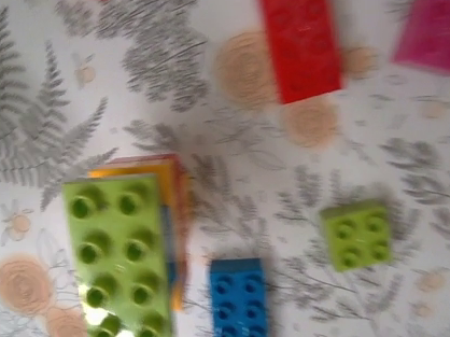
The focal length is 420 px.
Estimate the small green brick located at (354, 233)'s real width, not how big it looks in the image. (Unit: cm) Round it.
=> Roughly 3 cm.
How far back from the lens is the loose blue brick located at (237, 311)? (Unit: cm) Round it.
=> 24 cm.
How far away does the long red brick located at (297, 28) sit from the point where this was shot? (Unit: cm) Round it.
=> It's 20 cm away.
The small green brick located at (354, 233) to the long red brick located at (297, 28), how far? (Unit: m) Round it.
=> Roughly 0.11 m in a straight line.
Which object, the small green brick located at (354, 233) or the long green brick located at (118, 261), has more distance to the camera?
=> That's the small green brick.
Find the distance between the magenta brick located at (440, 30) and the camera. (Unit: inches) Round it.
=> Its depth is about 8 in.
